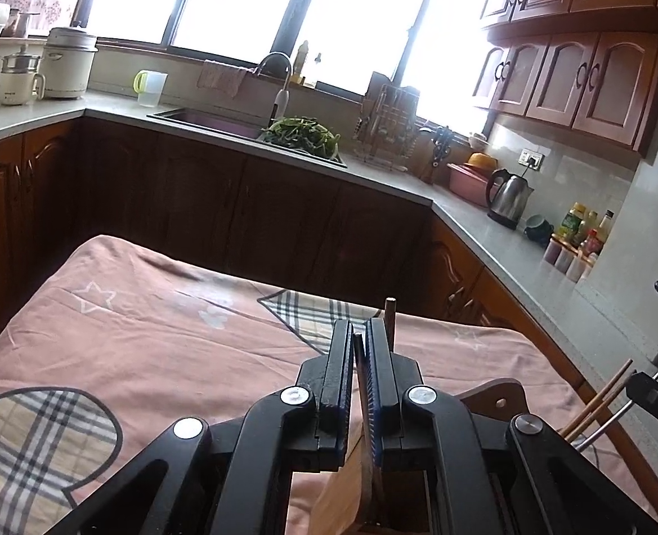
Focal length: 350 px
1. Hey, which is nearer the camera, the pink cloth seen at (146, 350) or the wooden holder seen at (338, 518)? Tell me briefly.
The closer one is the wooden holder.
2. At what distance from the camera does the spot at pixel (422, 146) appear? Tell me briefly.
The camera is 157.5 centimeters from the spot at pixel (422, 146).
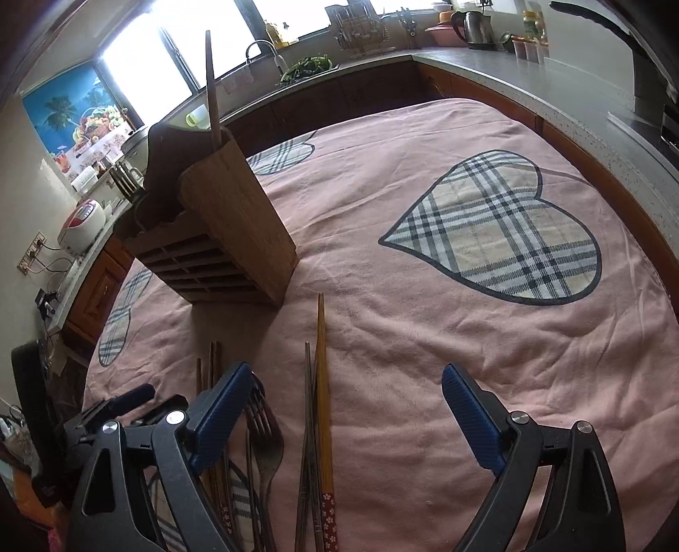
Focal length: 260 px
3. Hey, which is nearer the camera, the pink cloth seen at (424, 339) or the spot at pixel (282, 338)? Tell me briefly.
The closer one is the pink cloth seen at (424, 339).
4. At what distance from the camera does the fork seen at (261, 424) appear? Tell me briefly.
The camera is 16.2 centimeters from the fork seen at (261, 424).
